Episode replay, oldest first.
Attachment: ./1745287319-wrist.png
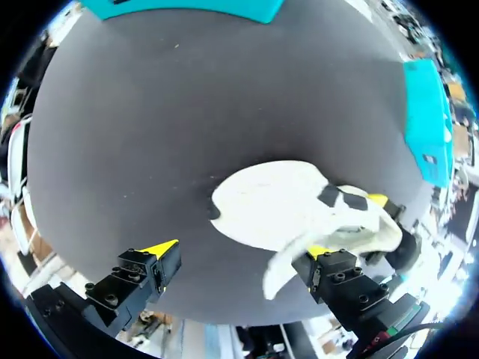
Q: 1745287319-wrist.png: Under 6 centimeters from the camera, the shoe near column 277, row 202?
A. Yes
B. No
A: B
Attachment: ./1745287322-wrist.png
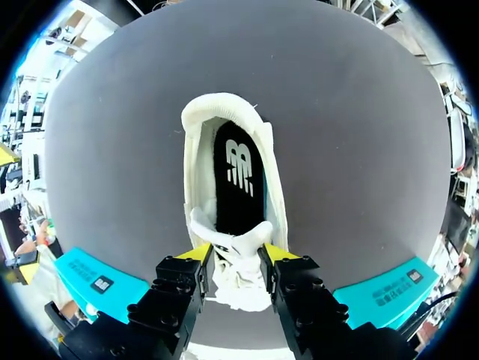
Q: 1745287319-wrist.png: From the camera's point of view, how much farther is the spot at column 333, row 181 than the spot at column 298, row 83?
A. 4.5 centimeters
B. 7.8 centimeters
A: A
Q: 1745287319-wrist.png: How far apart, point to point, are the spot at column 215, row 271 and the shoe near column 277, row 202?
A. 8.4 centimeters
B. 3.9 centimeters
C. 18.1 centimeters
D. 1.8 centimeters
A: C
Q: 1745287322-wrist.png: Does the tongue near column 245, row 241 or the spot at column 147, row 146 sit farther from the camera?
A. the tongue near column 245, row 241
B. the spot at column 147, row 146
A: B
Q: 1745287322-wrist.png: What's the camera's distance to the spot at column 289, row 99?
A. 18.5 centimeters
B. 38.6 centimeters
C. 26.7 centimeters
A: A
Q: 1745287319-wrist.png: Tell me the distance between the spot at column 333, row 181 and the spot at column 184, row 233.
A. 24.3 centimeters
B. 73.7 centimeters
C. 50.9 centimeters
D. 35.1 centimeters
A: A
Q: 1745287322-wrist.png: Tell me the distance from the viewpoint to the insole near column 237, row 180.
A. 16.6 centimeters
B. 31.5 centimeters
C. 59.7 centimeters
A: A
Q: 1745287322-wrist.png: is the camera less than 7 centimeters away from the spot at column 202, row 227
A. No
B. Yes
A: A
